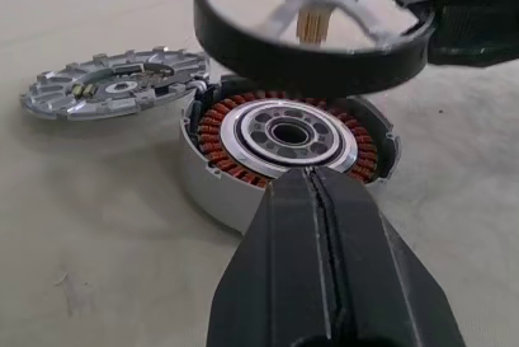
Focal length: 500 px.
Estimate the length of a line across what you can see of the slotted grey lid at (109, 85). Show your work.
Real size ≈ 7.9 cm
Endpoints: (20, 98), (209, 72)
Size in pixels = √((209 − 20)² + (98 − 72)²) = 191 px
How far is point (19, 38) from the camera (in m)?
0.277
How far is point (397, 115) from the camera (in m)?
0.258
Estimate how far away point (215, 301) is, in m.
0.065
